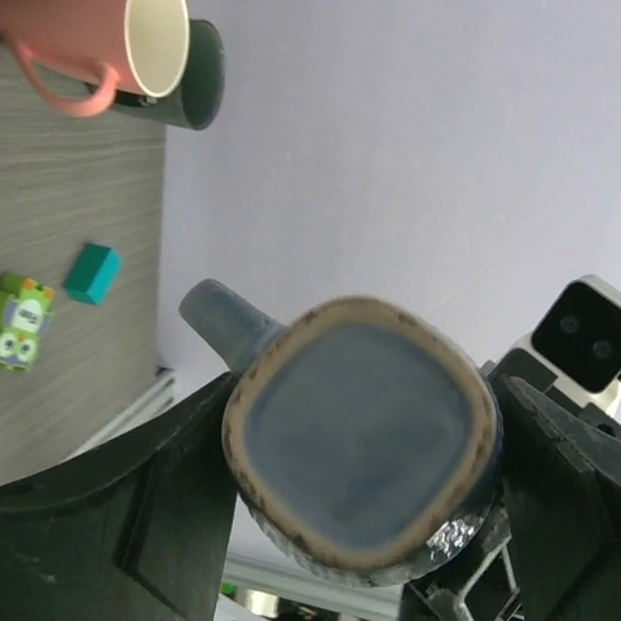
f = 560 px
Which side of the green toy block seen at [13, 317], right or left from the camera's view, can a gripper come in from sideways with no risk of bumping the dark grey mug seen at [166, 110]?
left
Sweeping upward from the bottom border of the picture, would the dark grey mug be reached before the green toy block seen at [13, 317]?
no
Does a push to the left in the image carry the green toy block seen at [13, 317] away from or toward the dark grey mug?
away from
